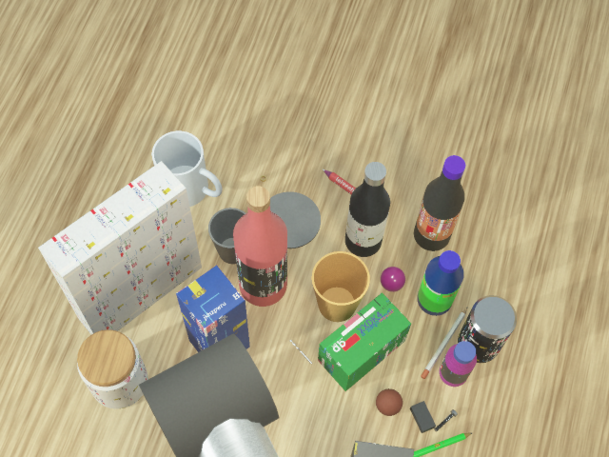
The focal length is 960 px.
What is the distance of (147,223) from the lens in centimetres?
127.2

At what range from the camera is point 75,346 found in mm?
1460

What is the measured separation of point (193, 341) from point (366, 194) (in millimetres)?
338

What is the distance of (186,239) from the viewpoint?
1396 millimetres

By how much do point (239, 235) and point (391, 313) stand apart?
0.260 m

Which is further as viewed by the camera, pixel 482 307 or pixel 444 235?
pixel 444 235

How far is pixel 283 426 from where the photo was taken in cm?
141.4

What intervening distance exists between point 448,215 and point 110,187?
0.557m

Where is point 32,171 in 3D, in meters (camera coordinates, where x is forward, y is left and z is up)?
(1.587, 0.450, 0.094)

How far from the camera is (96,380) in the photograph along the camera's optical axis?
4.301 ft

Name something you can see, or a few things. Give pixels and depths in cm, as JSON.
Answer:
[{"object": "cup", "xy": [340, 285], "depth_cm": 149.8}, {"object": "mug", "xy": [184, 159], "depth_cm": 157.4}]

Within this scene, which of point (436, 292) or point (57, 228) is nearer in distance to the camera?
point (436, 292)

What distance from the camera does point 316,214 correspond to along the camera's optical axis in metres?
1.559

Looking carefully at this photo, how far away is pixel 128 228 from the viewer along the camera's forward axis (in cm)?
124.7

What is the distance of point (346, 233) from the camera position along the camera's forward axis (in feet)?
4.944

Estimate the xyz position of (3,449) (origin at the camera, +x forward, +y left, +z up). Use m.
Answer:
(1.391, 0.437, -0.321)

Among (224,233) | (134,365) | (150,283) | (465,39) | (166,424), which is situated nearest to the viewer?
(166,424)

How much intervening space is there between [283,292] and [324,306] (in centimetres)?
9.2
